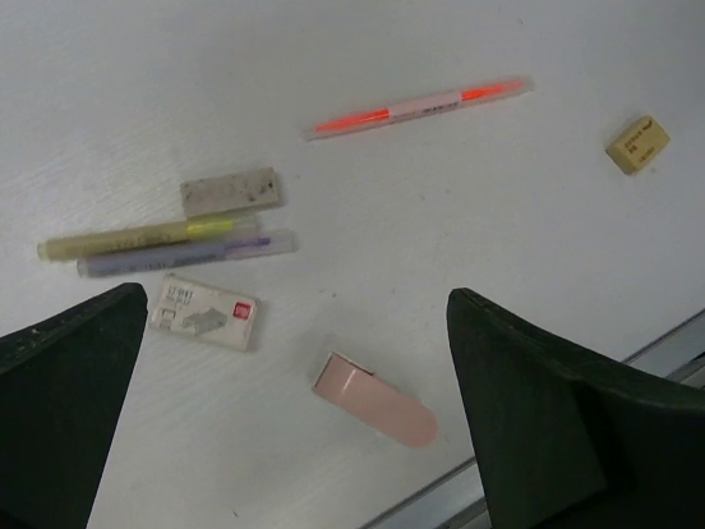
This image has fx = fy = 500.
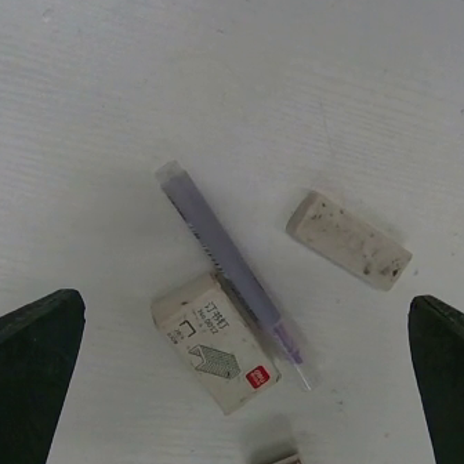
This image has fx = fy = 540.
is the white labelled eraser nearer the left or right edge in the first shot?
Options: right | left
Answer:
left
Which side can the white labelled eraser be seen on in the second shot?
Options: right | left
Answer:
right
